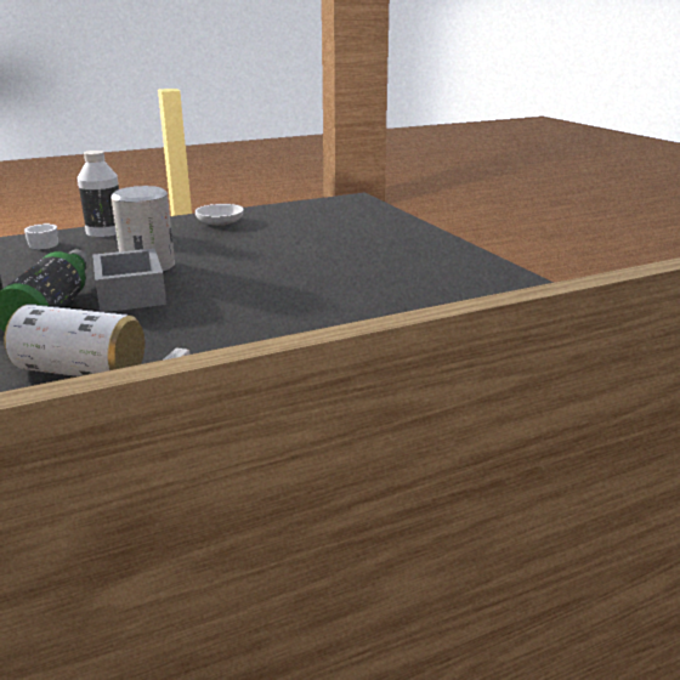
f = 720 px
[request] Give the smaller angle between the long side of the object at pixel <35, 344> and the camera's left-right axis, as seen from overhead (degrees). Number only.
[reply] 15
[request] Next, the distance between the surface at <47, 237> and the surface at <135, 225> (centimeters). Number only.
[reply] 22.4
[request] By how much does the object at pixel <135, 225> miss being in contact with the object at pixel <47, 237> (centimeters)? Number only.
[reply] 15.9
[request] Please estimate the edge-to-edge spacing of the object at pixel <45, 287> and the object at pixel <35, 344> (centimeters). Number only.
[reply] 3.8
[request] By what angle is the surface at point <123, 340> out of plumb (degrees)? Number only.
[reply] 1
